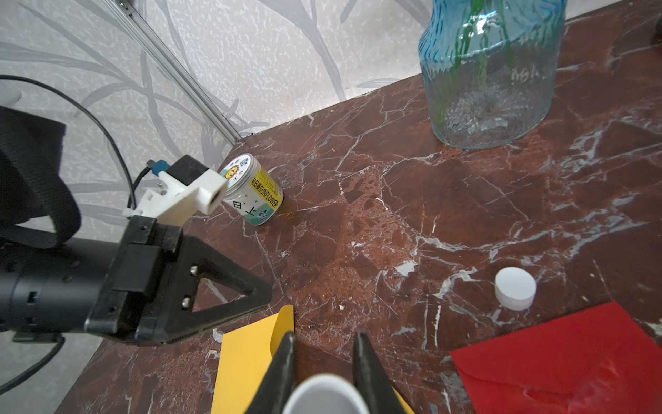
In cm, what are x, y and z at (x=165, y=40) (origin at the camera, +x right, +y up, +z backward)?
(-39.4, 39.2, -58.0)

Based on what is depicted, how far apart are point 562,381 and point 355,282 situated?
16.2cm

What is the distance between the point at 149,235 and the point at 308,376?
182 mm

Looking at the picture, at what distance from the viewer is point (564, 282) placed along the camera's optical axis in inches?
6.88

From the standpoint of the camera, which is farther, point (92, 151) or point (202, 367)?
point (92, 151)

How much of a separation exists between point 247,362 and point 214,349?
72 mm

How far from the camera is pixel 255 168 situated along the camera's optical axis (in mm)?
363

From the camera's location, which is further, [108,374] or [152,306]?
[108,374]

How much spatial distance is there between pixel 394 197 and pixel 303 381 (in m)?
0.215

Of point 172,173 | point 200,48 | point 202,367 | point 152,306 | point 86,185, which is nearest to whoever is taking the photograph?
point 152,306

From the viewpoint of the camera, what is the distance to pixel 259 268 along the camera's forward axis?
13.57 inches

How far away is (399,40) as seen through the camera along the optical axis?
44.2 centimetres

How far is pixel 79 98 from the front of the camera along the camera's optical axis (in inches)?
18.90

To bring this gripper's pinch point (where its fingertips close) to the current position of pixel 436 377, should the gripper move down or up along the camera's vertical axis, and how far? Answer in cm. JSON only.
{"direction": "down", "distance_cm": 7.0}

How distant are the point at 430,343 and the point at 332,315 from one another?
0.096m

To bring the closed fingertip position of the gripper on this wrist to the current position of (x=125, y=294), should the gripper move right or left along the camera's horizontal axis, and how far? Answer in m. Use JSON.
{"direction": "left", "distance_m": 0.110}

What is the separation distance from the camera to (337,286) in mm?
266

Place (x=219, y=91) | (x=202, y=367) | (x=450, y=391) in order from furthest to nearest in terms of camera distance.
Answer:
(x=219, y=91) → (x=202, y=367) → (x=450, y=391)

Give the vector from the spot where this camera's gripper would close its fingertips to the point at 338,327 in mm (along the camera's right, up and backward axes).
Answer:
(15, -63, -143)

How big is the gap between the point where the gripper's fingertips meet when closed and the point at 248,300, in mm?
109

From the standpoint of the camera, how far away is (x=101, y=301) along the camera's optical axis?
12.2cm

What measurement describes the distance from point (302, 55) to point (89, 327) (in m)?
0.553

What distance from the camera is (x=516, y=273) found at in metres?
0.173

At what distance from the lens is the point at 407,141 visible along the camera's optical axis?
0.348m

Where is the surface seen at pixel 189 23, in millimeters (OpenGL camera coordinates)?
(-308, 397, -534)

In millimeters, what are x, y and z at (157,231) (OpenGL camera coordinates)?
(-111, -14, -157)

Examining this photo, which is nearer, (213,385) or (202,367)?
(213,385)
